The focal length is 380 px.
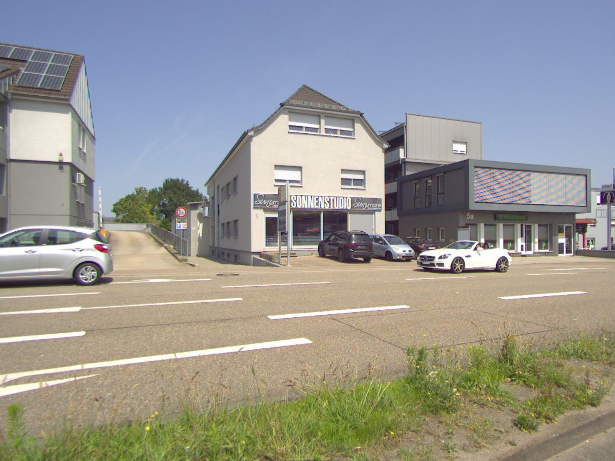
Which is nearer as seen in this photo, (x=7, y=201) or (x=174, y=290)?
(x=174, y=290)

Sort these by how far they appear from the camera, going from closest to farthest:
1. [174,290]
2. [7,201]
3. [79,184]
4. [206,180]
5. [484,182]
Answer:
[174,290], [7,201], [79,184], [484,182], [206,180]

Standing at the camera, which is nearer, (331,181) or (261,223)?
(261,223)

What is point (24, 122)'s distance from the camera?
19.9 metres

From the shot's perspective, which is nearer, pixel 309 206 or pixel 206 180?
pixel 309 206

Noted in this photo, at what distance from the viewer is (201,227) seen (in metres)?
45.4

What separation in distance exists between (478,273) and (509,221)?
73.3ft

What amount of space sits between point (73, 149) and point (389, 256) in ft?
63.0

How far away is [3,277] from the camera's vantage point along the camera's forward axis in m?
8.88

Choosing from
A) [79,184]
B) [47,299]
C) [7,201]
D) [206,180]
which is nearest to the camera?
[47,299]

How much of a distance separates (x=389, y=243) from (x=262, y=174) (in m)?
9.07

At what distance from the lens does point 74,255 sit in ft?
31.0

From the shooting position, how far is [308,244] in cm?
2553

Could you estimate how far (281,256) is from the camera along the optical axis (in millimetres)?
21804

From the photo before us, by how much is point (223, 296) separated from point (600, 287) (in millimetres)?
10106

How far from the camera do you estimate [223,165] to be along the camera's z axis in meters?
34.1

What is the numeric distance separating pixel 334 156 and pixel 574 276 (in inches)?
646

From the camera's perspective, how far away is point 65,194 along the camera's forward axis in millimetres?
20586

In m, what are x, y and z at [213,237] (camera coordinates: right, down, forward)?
(-10.06, 0.76, 40.62)

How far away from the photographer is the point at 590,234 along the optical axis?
57.0 metres

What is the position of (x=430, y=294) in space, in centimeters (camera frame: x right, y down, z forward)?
(290, 144, 891)

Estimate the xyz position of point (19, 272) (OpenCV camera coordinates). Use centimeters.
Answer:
(-684, 96, 898)

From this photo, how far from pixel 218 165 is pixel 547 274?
2856 centimetres
